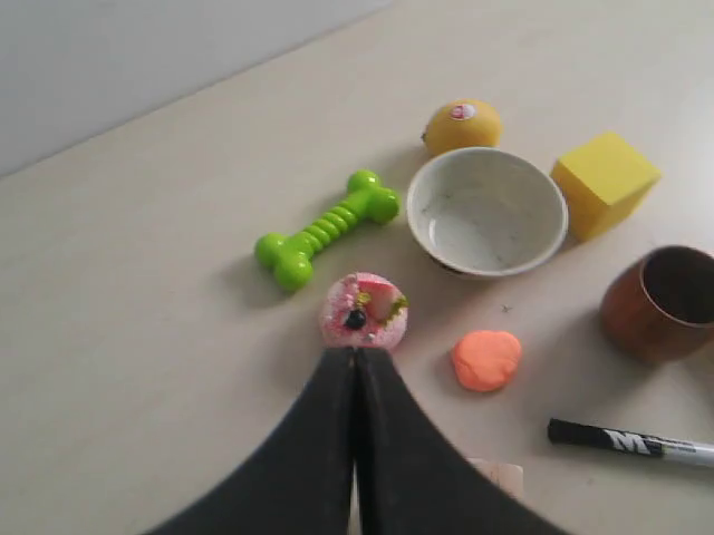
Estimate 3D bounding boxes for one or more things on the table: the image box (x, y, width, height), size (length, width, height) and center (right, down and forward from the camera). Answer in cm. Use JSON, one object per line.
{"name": "green bone toy", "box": [254, 171, 145, 121], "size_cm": [12.9, 5.3, 2.9], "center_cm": [-2.3, -3.0, 48.2]}
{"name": "white bowl", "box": [406, 147, 162, 131], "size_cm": [12.6, 10.1, 5.1], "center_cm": [11.0, -4.6, 47.6]}

